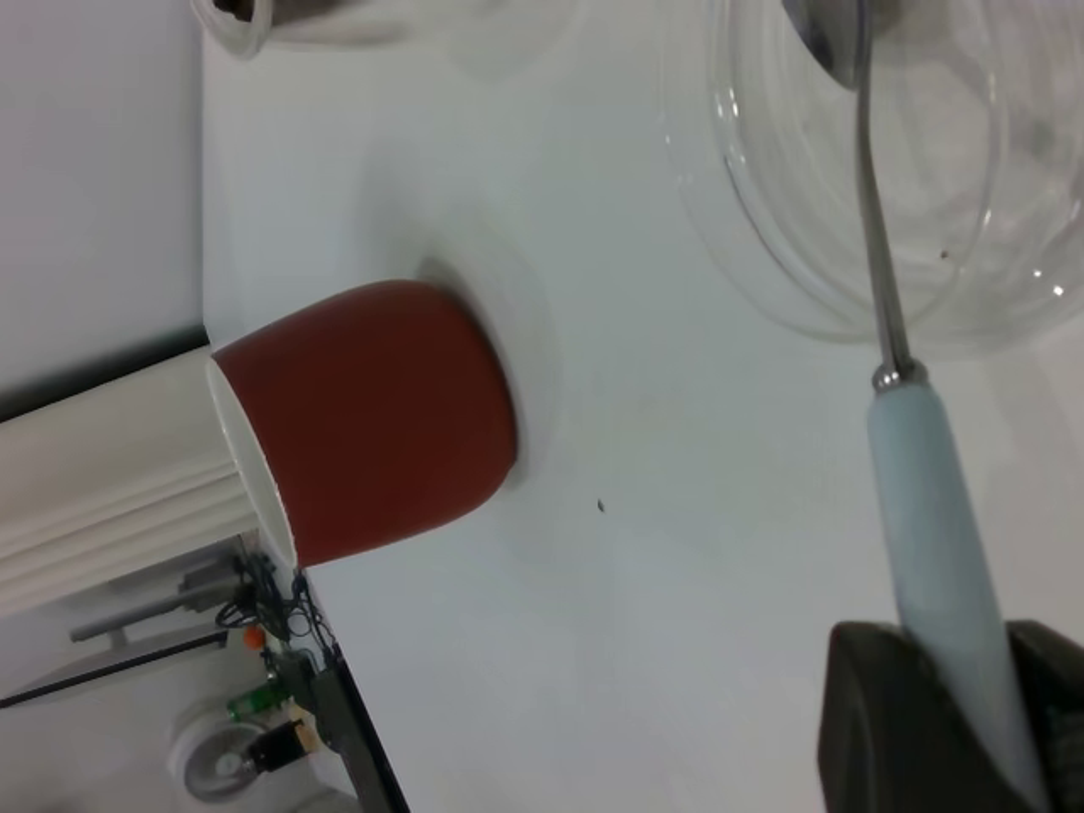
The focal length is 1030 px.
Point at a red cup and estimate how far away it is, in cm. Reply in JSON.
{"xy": [366, 415], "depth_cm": 34.0}
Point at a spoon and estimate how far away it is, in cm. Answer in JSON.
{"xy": [945, 602], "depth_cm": 11.6}
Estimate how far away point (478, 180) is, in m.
0.33
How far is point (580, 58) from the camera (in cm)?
25.4
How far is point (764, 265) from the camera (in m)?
0.22
